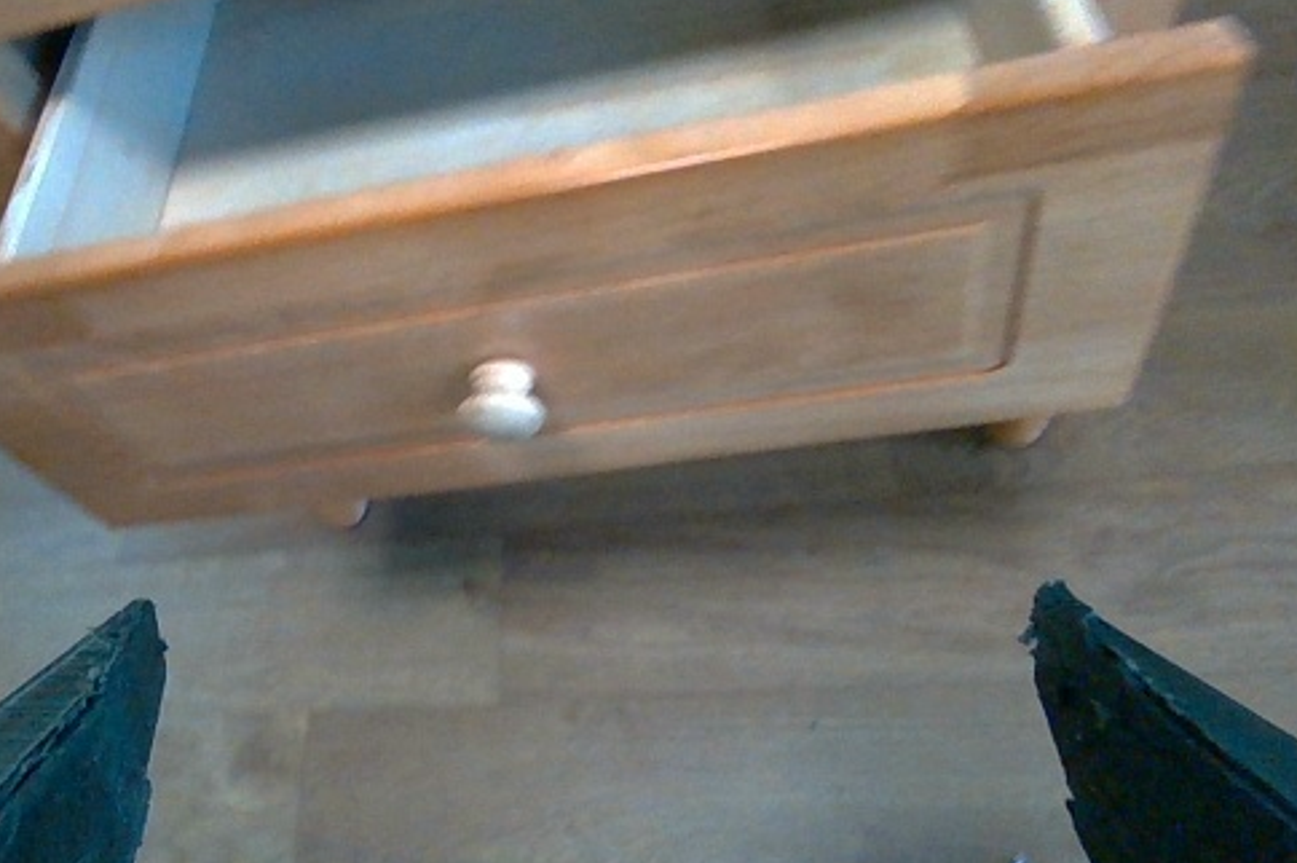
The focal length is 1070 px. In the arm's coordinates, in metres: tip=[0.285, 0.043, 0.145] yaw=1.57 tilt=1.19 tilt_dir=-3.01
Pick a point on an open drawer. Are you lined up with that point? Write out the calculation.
Open drawer: pixel (572, 306)
Where the gripper would land, going straight down: below the image
Gap right in the image ≈ -0.028 m
Gap up in the image ≈ 0.157 m
Image right, in the arm's axes = (cos(yaw), sin(yaw)) = (cos(1.57), sin(1.57)) = (0.001, 1.000)
Image up, in the arm's axes = (-sin(yaw), cos(yaw)) = (-1.000, 0.001)
Move = gap right × image right + gap up × image up = -0.028 × (0.001, 1.000) + 0.157 × (-1.000, 0.001) = (-0.157, -0.028) m
New position = tip + move = (0.285, 0.043) + (-0.157, -0.028) = (0.128, 0.015) m
Length of the move = √((-0.157)² + (-0.028)²) = 0.159 m
Lined up (within 0.02 m)? 0.159 ≥ 0.02, so no
